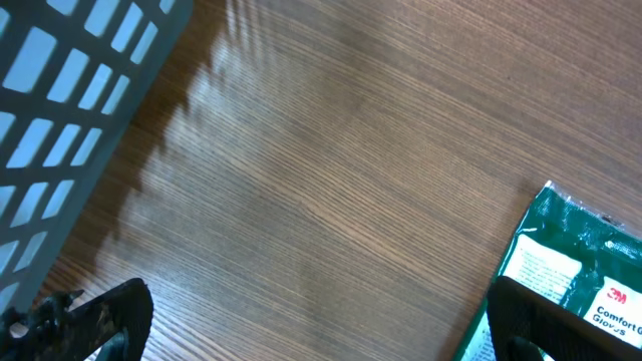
sideways move to the green package: right: 20 centimeters
range to the green package: 25 centimeters
